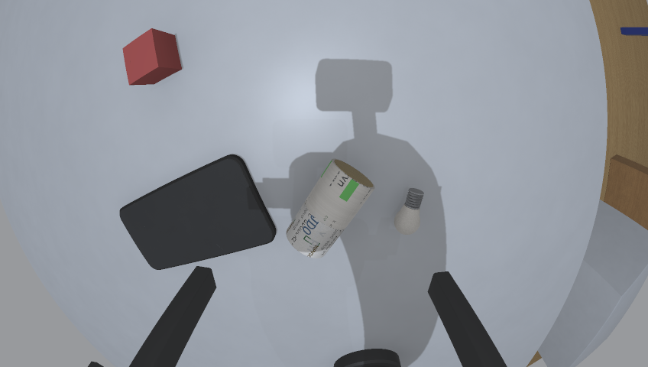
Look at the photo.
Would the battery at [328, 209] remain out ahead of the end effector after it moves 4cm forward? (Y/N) Y.
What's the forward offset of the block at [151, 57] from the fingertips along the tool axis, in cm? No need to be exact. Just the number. 6
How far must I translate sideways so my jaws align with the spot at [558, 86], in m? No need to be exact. 0.22 to the right
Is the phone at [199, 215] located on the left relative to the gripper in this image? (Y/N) Y.
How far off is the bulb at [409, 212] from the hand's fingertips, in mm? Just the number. 97
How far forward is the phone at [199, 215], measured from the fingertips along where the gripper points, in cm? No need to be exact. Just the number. 8
